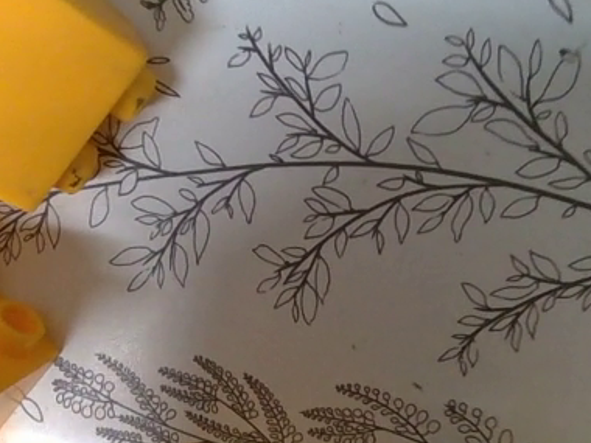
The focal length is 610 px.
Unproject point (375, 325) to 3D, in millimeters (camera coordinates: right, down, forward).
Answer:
(13, 17, 101)

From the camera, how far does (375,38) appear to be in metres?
0.094

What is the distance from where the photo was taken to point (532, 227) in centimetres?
9.5

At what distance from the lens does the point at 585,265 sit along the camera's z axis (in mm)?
94

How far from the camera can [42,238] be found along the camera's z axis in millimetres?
108

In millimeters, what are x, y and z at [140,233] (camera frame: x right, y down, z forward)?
(-27, 2, 105)

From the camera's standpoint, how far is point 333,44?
0.313ft

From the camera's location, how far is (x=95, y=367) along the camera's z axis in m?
0.110

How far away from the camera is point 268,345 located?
104 millimetres

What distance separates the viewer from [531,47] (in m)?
0.091

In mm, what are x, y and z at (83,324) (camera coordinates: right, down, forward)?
(-39, 19, 109)

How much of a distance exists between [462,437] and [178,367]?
0.051 metres

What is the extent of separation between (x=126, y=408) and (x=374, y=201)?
2.34 inches

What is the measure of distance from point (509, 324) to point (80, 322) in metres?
0.075

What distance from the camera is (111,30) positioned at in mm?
84

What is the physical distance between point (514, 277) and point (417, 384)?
0.024 m

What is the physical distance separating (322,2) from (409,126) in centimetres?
2.3

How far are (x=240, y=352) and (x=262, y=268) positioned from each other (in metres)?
0.016
